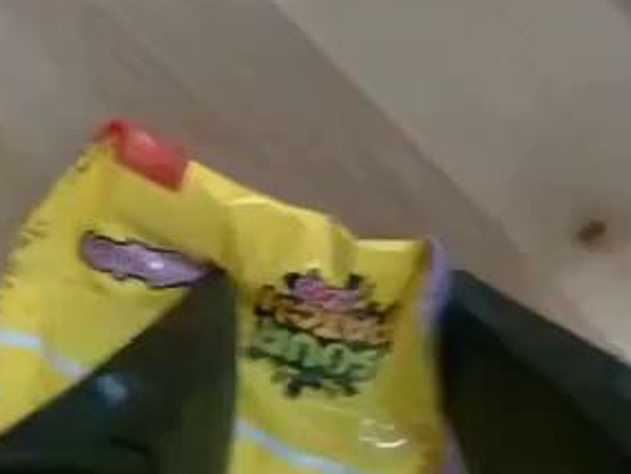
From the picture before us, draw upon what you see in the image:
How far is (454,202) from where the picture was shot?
0.107m

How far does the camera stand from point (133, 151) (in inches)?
3.86

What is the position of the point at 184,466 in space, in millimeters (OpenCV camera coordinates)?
(-12, 21, 67)

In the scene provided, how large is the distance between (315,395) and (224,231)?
26 millimetres

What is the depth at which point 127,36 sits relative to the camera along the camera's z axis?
10.2 centimetres

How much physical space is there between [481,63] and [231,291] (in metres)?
0.047

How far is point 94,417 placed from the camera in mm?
64

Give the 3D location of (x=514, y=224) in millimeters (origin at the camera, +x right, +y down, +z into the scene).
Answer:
(29, -2, 108)

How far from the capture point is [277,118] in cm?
10.4

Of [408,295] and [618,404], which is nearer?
[618,404]

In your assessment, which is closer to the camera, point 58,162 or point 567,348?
point 567,348

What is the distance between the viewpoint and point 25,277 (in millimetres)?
102

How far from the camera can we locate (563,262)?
0.109 metres

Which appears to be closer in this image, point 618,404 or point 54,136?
point 618,404

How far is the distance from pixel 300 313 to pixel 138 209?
26mm

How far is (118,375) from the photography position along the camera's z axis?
7.2cm

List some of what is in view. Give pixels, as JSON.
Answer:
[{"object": "single yellow packet", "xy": [246, 390]}]
